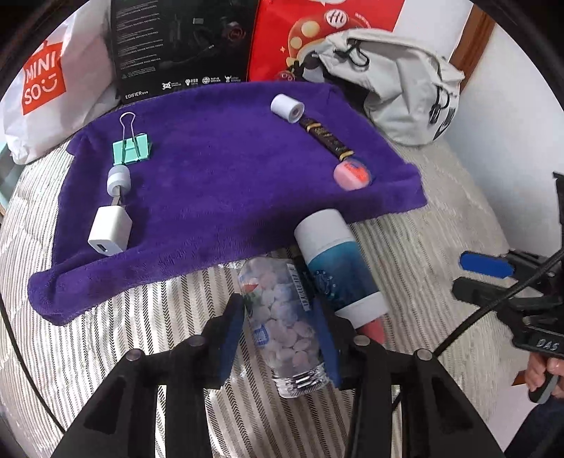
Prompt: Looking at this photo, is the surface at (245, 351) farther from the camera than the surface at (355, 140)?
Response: No.

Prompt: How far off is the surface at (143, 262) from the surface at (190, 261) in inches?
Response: 1.2 inches.

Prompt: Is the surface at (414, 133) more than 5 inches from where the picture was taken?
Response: Yes.

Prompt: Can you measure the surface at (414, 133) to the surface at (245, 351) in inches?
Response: 13.9 inches.

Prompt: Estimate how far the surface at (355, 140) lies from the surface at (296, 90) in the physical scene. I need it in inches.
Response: 4.3 inches.

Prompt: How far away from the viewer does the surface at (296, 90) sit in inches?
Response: 9.6 inches.

